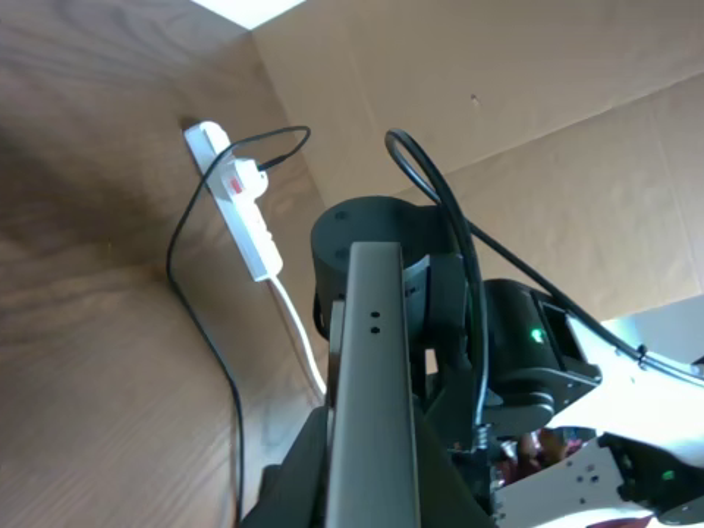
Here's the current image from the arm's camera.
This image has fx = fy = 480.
[request] depth of point (263,118)
[reply] Its depth is about 863 mm.
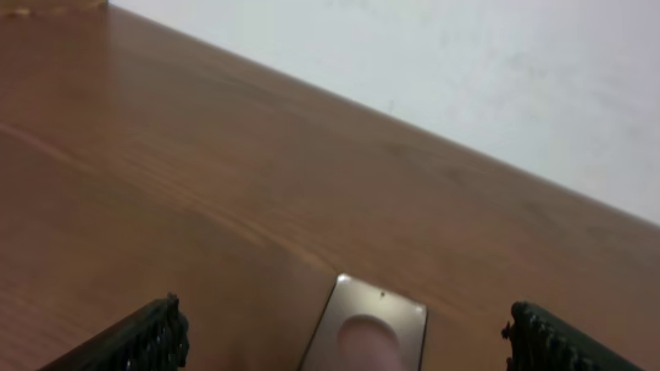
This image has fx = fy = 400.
[request] depth of point (121,203)
[reply] Its depth is about 325 mm.
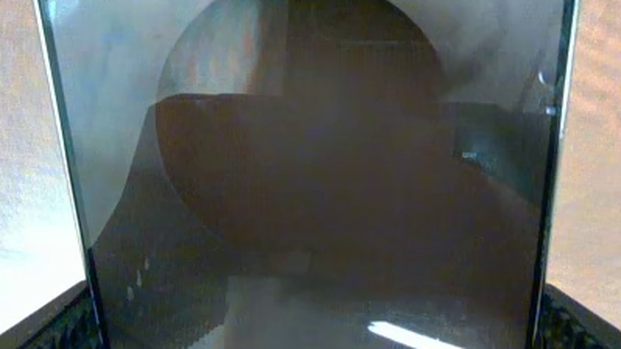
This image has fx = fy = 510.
[request] depth of point (436,13)
[reply] Its depth is about 71 mm.
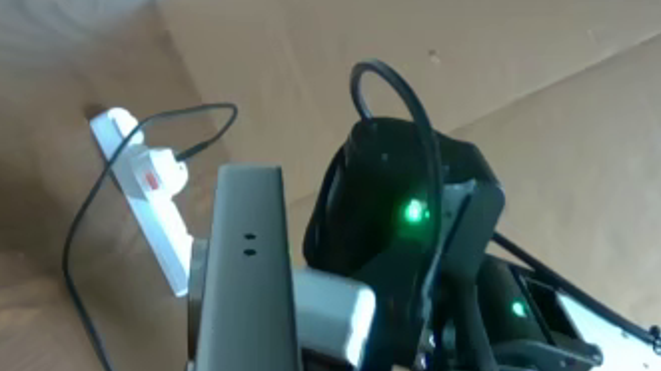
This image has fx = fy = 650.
[request] depth of point (134,34)
[reply] Its depth is about 909 mm.
